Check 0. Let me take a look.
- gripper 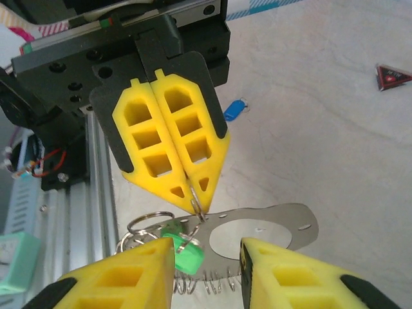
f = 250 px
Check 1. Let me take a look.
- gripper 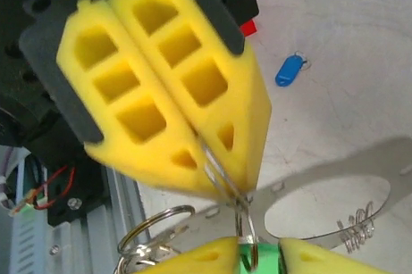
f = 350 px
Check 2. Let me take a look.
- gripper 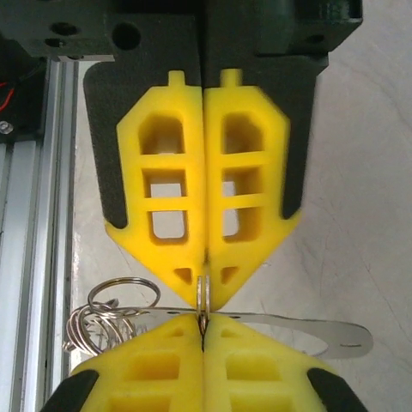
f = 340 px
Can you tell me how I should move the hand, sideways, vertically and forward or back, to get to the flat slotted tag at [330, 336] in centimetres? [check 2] right: 10.3 cm, then down: 13.6 cm, then forward: 12.5 cm
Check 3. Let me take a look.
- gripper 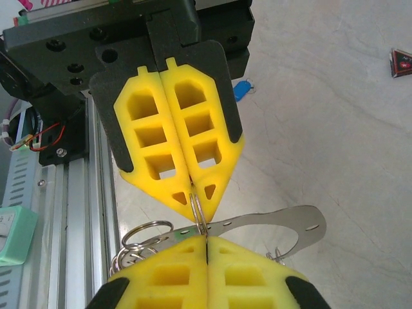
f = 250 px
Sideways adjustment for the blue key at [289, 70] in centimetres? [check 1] right: 3.8 cm
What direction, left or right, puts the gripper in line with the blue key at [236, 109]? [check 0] right
